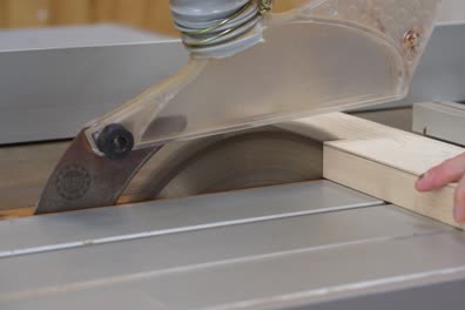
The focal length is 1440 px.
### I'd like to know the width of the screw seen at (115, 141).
I'd put it at 0.03 meters.

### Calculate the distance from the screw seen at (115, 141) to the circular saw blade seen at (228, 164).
About 0.15 meters.

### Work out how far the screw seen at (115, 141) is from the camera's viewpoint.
It's 1.24 meters away.

